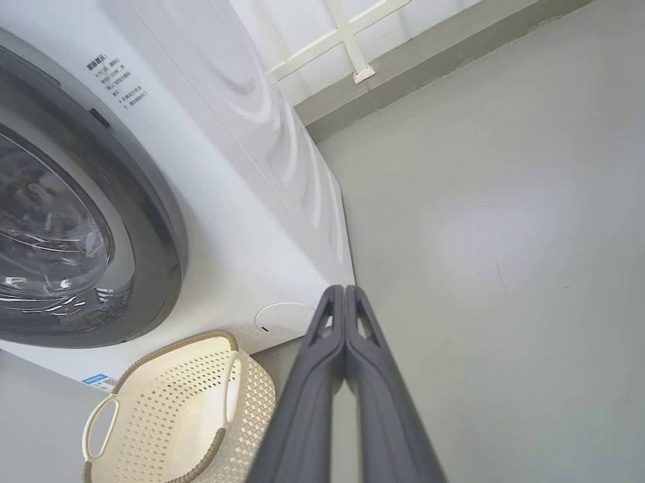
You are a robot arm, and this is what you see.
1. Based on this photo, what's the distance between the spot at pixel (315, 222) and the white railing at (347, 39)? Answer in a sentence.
Between the spot at pixel (315, 222) and the white railing at (347, 39), the distance is 680 millimeters.
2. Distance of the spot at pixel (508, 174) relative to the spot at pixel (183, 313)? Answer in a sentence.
Taking depth into account, the spot at pixel (183, 313) and the spot at pixel (508, 174) are 590 millimeters apart.
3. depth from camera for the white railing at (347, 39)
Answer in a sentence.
The distance from the camera to the white railing at (347, 39) is 913 millimeters.
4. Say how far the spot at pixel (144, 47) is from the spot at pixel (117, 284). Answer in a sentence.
Taking depth into account, the spot at pixel (144, 47) and the spot at pixel (117, 284) are 271 millimeters apart.
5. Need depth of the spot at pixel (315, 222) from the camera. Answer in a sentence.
The spot at pixel (315, 222) lies at roughly 506 millimeters from the camera.
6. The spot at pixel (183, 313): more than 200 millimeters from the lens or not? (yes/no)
Yes.
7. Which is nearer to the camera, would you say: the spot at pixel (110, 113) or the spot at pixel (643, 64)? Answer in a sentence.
Between the spot at pixel (110, 113) and the spot at pixel (643, 64), the one more in the foreground is the spot at pixel (110, 113).
